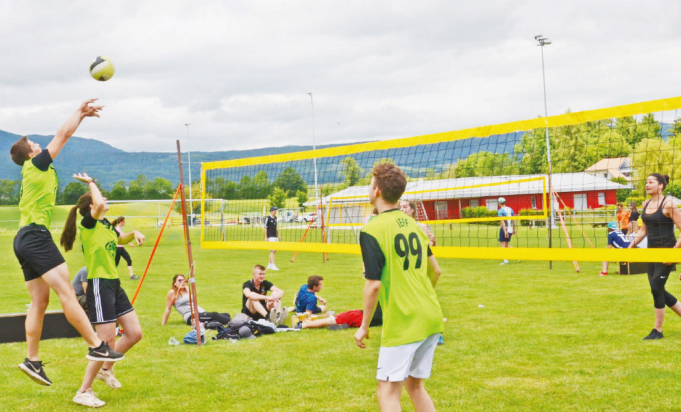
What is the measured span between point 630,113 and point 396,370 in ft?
15.3

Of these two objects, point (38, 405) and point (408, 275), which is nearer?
point (408, 275)

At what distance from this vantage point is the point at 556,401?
5.17 meters

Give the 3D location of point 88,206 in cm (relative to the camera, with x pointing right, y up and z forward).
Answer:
(-233, -1, 563)

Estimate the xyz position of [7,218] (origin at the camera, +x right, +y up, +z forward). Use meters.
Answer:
(-38.10, -1.37, 69.56)

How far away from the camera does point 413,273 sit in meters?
3.77

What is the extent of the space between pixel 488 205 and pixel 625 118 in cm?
1179

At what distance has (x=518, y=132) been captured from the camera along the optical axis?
26.2 feet

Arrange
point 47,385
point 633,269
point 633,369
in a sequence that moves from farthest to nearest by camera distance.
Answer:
point 633,269 > point 633,369 > point 47,385

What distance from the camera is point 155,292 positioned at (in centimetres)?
1382

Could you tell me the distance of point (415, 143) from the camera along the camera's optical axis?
29.5 ft

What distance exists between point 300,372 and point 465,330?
9.20 ft

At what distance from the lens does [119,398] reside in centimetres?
562

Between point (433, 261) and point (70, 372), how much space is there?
456 centimetres

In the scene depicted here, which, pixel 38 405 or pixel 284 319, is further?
pixel 284 319

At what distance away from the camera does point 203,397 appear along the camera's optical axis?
5.58m

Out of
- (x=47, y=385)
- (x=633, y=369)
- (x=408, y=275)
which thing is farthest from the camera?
(x=633, y=369)

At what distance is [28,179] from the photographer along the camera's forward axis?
4918 mm

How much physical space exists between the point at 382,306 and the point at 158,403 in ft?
8.91

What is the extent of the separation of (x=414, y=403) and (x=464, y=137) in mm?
5143

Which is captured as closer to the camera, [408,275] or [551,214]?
[408,275]

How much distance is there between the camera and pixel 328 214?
1820 centimetres

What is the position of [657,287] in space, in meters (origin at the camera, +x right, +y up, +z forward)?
(3.71, -0.96, 7.13)
